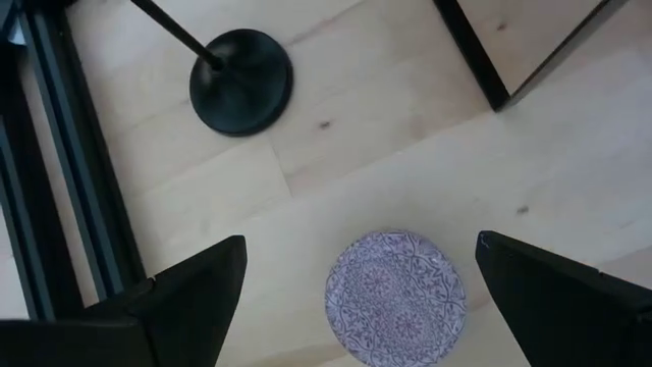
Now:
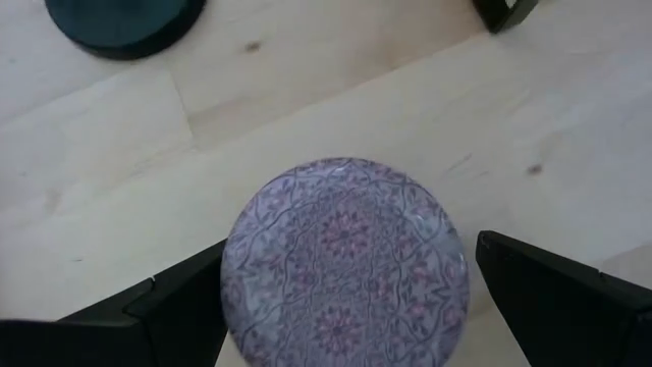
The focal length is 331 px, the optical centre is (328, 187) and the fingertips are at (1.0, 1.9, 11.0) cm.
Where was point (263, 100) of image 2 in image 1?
[333, 162]
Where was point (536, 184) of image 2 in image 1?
[523, 220]
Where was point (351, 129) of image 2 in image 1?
[394, 182]
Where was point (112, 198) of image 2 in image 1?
[240, 228]
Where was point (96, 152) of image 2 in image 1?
[228, 197]
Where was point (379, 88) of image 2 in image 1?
[412, 153]
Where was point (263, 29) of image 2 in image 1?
[331, 111]
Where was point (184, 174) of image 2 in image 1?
[285, 214]
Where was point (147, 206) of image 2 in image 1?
[262, 234]
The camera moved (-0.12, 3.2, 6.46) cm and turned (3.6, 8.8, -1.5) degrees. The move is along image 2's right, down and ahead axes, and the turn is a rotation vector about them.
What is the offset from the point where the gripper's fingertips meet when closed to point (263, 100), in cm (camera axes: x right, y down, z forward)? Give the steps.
Match in image 1: (333, 162)
Lens distortion: small
Without the rotation = (333, 162) rotated by (-3.6, -8.8, 1.5) degrees = (282, 182)
Shift in y = 182 - 100 = 82 px
Pixels from centre = 182 - 187 = -5 px
Depth = (focal length * move down - pixels from centre * move ahead) / shift = (331 * 3.2 - (-5) * 6.46) / 82 = (1059.2 - (-32.3)) / 82 = 1091.5 / 82 = 13.3 cm
Right of the camera = (x - centre x) * depth / focal length = (263 - 328) * 13.3 / 331 = -2.6 cm
Down from the camera = (y - centre y) * depth / focal length = (100 - 187) * 13.3 / 331 = -3.5 cm
Offset = (right, down, depth) - fingertips = (-2.6, -3.5, 13.3) - (1.0, 1.9, 11.0) = (-3.6, -5.4, 2.3) cm
Between the fingers? no
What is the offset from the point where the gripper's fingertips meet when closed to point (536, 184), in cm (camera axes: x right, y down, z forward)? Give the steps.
Match in image 1: (523, 220)
Lens distortion: small
Without the rotation = (523, 220) rotated by (-3.6, -8.8, 1.5) degrees = (460, 242)
Shift in x = 460 - 536 = -76 px
Pixels from centre = 460 - 328 = 132 px
Depth = (focal length * move right - pixels from centre * move ahead) / shift = (331 * (-0.12) - 132 * 6.46) / (-76) = (-39.72 - 852.72) / (-76) = -892.44 / (-76) = 11.7 cm
Right of the camera = (x - centre x) * depth / focal length = (536 - 328) * 11.7 / 331 = 7.4 cm
Down from the camera = (y - centre y) * depth / focal length = (184 - 187) * 11.7 / 331 = -0.1 cm
Offset = (right, down, depth) - fingertips = (7.4, -0.1, 11.7) - (1.0, 1.9, 11.0) = (6.4, -2.0, 0.7) cm
Between the fingers? no
